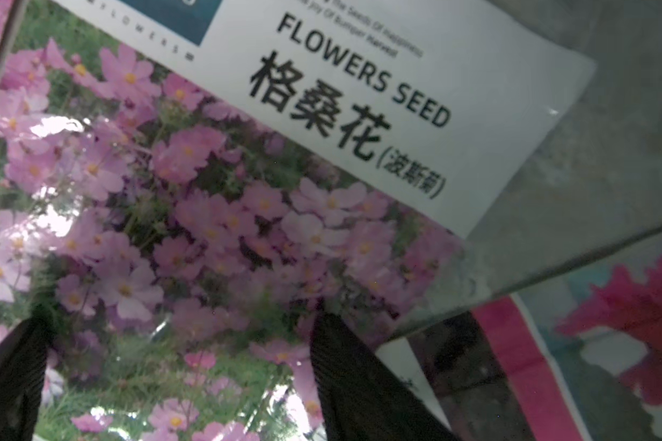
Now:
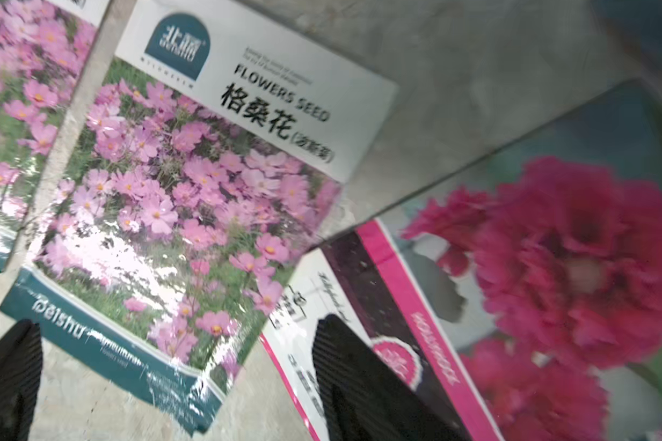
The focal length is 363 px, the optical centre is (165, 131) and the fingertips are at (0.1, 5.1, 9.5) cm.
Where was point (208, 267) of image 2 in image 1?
[213, 360]
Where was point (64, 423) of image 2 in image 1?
out of view
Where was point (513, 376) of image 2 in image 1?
out of view
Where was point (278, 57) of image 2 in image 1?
[363, 0]
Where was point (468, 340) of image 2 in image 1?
out of view
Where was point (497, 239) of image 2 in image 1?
out of view
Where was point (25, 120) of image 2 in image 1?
out of view
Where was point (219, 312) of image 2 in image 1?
[230, 422]
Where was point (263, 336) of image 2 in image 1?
out of view
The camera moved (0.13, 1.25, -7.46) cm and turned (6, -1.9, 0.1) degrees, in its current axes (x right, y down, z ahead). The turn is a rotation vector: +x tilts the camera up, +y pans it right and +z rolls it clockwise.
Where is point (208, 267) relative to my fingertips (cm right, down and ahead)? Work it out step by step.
Match in image 1: (213, 360)
Lens distortion: small
Corrected for the turn = (213, 360) rotated by (-6, 1.9, -0.1) degrees = (230, 418)
Disparity in y = 418 - 267 = 151 px
Pixels from centre = 418 - 131 = 287 px
Depth = (focal length * move down - pixels from centre * move ahead) / disparity = (363 * 1.25 - 287 * (-7.46)) / 151 = (453.75 - (-2141.02)) / 151 = 2594.77 / 151 = 17.2 cm
Right of the camera: about 2.0 cm
Down from the camera: about 6.1 cm
From the fingertips = (right, down, depth) - fingertips = (2.0, 6.1, 17.2) - (0.1, 5.1, 9.5) = (1.9, 1.0, 7.7) cm
Between the fingers? no
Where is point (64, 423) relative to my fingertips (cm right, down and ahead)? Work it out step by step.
Match in image 1: out of view, so can't triangulate
Depth: about 18.7 cm
Right of the camera: about -5.3 cm
Down from the camera: about 14.1 cm
From the fingertips = (right, down, depth) - fingertips = (-5.3, 14.1, 18.7) - (0.1, 5.1, 9.5) = (-5.4, 9.0, 9.2) cm
Between the fingers? no
